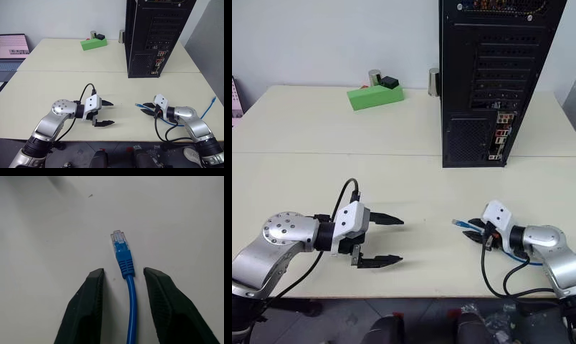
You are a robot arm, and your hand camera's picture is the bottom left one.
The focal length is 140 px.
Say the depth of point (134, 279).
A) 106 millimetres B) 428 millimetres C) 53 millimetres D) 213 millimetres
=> A
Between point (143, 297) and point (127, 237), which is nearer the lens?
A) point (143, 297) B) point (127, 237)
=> A
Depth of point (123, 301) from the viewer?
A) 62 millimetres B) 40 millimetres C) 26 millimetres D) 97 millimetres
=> D
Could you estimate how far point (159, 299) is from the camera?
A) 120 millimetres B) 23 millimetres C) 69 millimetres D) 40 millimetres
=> C
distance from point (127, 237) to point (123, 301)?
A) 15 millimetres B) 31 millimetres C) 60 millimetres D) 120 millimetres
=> C
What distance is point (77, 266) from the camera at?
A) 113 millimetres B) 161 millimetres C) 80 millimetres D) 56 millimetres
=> A
